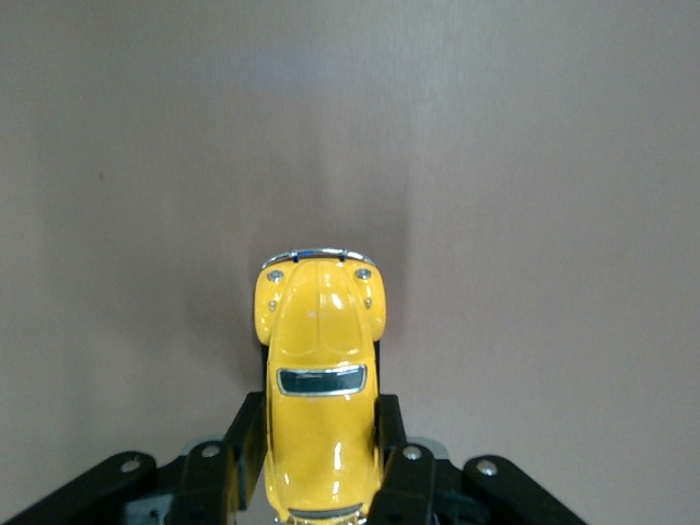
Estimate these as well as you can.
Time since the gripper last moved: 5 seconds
please estimate depth for the yellow beetle car located at x=319, y=394
(Unit: cm) Leave out the unit. Answer: 13.0
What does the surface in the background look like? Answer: Plain, smooth and grey
Give me the depth of the point at x=596, y=418. (Unit: cm) Leave out the unit. Answer: 17.4
What's the z-distance of the point at x=126, y=350 from the camera? (Unit: cm) Leave out the unit. Answer: 15.8
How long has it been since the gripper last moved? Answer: It has been 5 seconds since the gripper last moved.
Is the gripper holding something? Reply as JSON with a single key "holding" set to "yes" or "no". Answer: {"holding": "yes"}
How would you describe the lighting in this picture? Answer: Dim, with soft shadows
